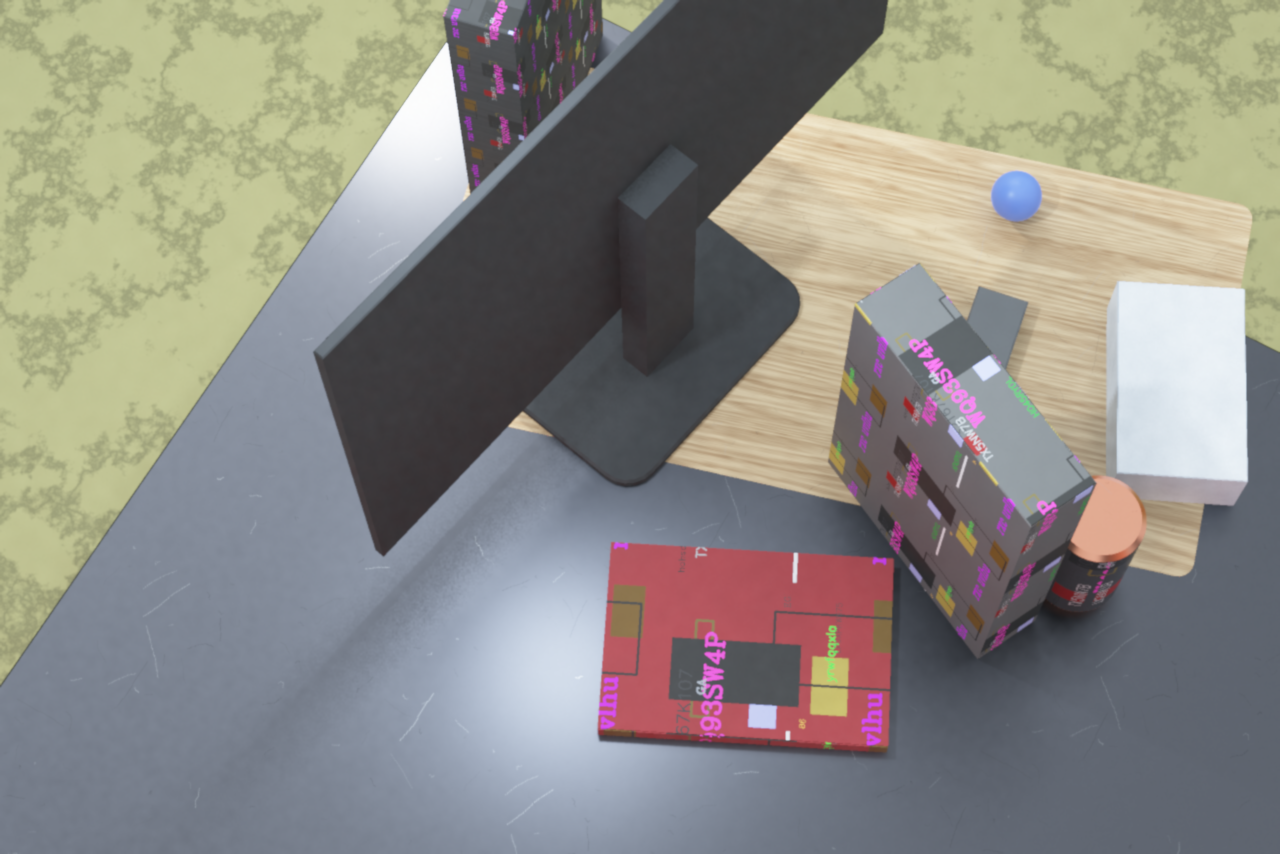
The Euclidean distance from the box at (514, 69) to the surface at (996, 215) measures 0.44 m.
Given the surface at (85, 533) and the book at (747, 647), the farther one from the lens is the surface at (85, 533).
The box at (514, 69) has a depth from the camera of 1.80 m.
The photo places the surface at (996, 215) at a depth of 2.02 m.
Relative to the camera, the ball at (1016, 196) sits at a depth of 1.98 m.
